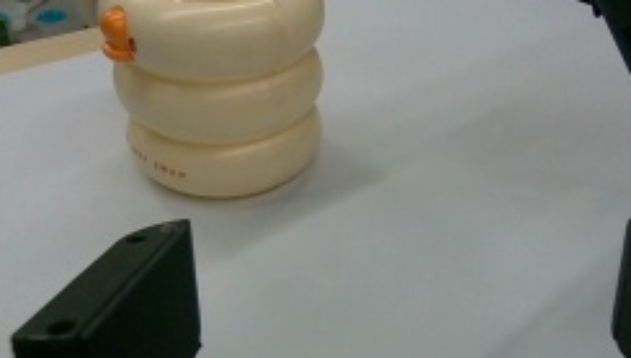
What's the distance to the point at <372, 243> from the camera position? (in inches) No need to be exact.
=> 11 inches.
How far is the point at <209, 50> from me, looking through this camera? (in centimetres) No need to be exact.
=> 24 centimetres.
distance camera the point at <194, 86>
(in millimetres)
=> 252 millimetres.
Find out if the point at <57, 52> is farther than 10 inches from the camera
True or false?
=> True.
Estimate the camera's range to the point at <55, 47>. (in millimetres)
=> 485 millimetres.
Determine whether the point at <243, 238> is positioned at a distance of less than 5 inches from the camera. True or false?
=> False.
